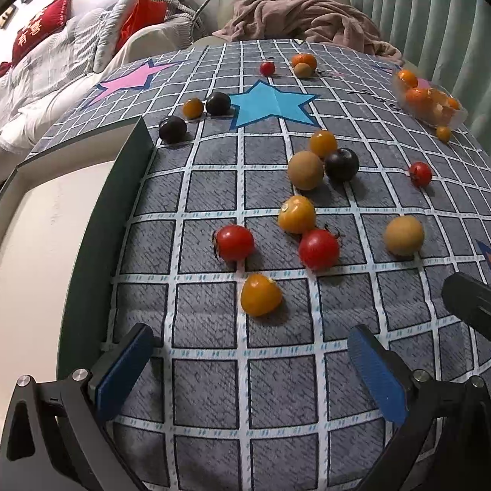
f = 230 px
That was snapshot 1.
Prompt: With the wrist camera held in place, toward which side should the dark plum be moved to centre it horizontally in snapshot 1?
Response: Left

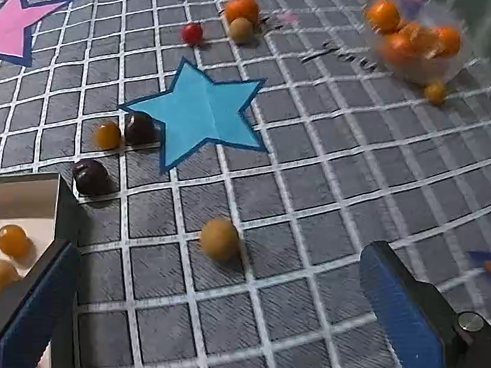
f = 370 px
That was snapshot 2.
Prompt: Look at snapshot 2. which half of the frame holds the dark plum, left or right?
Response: Left

